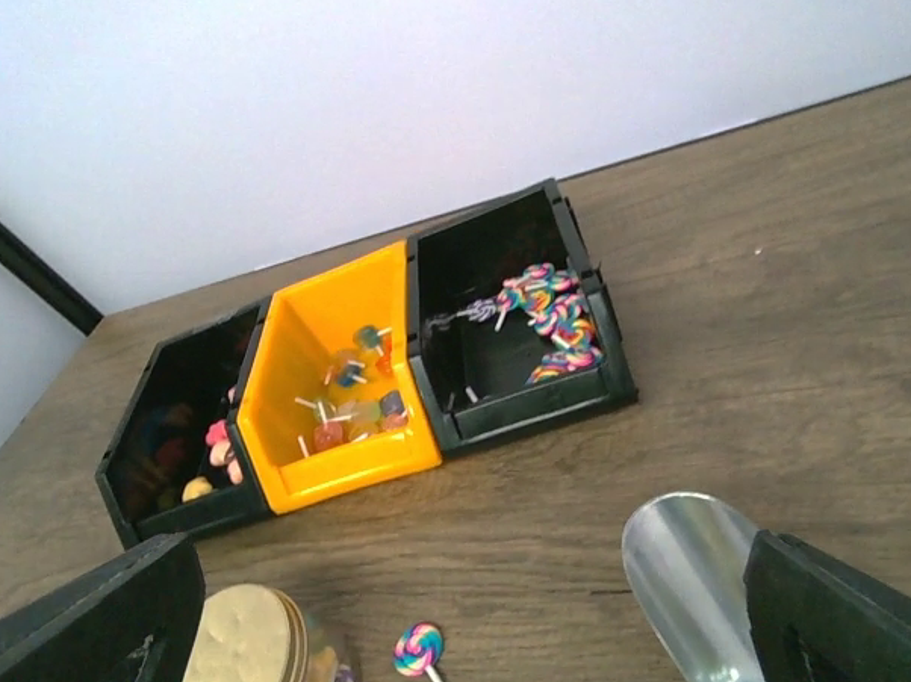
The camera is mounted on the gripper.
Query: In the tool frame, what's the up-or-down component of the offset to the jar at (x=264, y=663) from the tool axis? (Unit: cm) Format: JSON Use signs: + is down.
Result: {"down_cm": 16.5}
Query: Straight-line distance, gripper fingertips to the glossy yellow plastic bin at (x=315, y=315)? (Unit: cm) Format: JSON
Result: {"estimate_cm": 41.6}
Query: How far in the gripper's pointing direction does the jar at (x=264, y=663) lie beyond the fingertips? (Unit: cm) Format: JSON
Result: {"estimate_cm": 10.9}
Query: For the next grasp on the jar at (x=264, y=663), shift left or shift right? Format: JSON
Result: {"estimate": "left"}
